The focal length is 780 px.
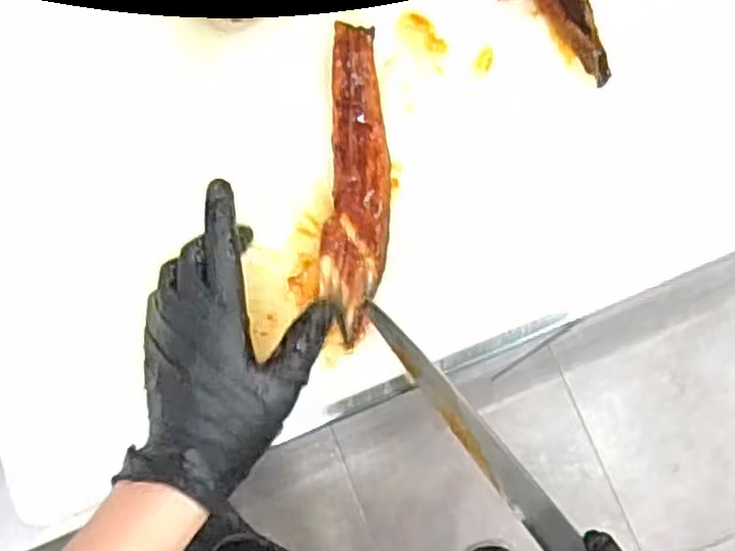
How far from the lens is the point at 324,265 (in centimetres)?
49.8

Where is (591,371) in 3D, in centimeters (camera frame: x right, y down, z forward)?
(38.5, 16.6, 133.3)

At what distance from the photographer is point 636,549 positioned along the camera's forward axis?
1.276m

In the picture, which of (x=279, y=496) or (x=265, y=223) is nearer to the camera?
(x=265, y=223)

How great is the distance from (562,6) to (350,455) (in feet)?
3.080

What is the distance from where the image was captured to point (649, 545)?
1.276 m

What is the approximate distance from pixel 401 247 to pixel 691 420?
1026mm

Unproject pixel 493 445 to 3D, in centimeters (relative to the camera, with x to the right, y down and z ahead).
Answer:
(7.4, 9.9, 45.4)

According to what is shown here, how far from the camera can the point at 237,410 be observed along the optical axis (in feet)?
1.383

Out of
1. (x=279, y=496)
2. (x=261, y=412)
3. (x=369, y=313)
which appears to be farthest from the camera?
(x=279, y=496)

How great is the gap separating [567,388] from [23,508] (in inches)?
40.01

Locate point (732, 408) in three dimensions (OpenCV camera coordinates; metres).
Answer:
(0.631, 0.230, 1.341)

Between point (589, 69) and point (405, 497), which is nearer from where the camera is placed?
point (589, 69)

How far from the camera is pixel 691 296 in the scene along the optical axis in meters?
1.351

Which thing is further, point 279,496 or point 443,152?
point 279,496

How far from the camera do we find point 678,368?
53.00 inches

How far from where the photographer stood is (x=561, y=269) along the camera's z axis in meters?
0.524

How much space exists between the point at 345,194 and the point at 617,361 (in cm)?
96.6

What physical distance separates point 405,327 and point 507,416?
87.5 cm

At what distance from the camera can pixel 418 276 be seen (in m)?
0.505

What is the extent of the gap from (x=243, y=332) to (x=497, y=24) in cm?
28.3

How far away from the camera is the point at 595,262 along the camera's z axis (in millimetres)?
524

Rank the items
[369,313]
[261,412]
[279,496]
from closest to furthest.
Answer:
[261,412] < [369,313] < [279,496]
